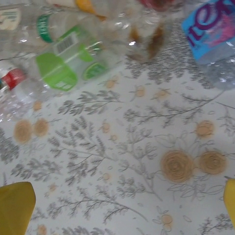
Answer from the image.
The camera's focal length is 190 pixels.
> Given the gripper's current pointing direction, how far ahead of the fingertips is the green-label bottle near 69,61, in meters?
Still 0.170 meters.
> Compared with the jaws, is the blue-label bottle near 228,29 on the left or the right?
My answer: right.
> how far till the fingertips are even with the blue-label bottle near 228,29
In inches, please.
I'd say 4.8 inches.
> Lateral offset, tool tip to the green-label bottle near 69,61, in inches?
2.7 inches left, roughly.
